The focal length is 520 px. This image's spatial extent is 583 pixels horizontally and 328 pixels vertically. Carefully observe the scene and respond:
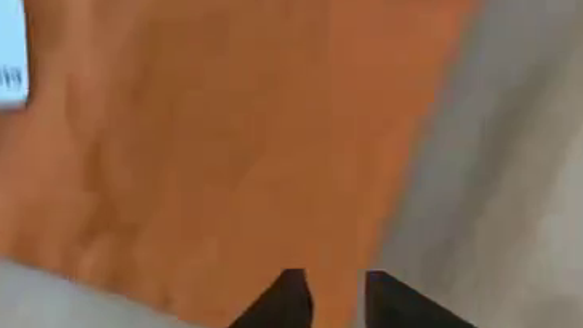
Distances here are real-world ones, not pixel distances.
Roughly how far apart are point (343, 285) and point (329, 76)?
0.065 metres

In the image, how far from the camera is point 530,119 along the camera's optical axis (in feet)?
0.537

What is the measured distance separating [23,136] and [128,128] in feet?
0.105

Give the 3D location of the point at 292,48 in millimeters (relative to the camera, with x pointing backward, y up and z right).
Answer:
(-159, 34, 0)

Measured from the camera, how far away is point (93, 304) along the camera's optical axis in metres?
0.158

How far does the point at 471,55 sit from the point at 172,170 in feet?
0.322

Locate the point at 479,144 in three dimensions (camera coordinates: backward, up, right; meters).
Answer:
(-0.163, 0.006, 0.058)

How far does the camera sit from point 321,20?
0.522 feet

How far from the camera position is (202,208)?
15.8 centimetres

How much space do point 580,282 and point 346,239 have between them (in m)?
0.078

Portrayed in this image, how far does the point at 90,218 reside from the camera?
0.157 meters

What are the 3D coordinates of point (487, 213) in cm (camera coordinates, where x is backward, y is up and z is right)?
(-16.3, -1.6, 6.2)

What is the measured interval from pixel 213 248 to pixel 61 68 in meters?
0.071

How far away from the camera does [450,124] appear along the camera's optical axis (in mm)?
162

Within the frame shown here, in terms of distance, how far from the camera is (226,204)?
0.521 ft

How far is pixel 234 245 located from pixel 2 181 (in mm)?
73

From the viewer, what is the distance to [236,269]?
6.26 inches

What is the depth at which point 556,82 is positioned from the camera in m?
0.164
